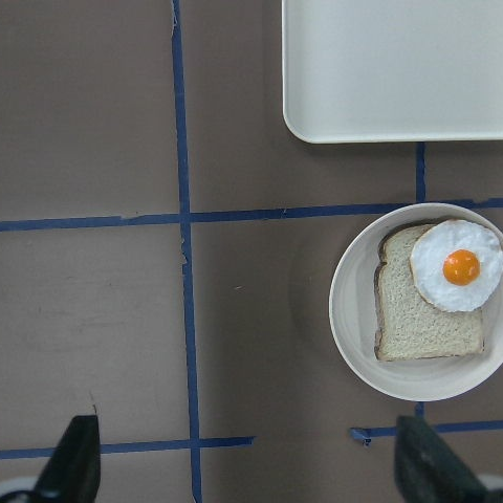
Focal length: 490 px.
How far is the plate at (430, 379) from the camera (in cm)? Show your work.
Actual span ≈ 19.9 cm
Opposite edges: (427, 203), (427, 400)
Span in the image = 400 − 203 = 197 px
Depth = focal length × actual span / span in the image = 490 × 19.9 / 197 = 49.5 cm
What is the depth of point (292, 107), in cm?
48.0
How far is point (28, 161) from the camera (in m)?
0.481
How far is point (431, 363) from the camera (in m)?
0.508
